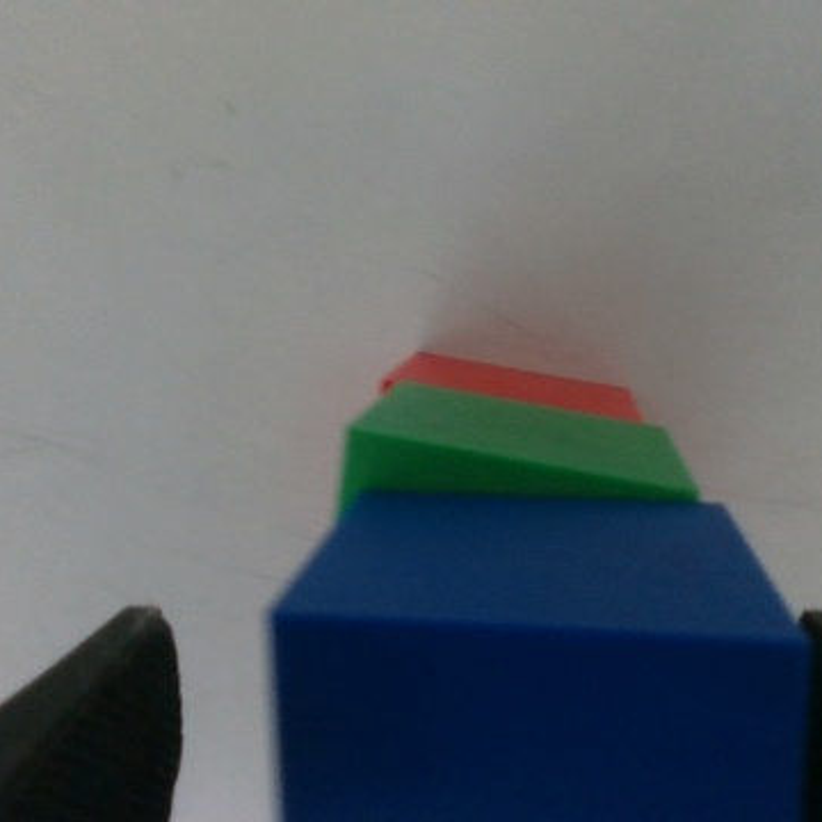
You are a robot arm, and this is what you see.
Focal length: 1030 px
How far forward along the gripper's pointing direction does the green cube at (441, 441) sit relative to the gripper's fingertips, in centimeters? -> 4.9
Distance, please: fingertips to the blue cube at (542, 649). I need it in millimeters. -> 13
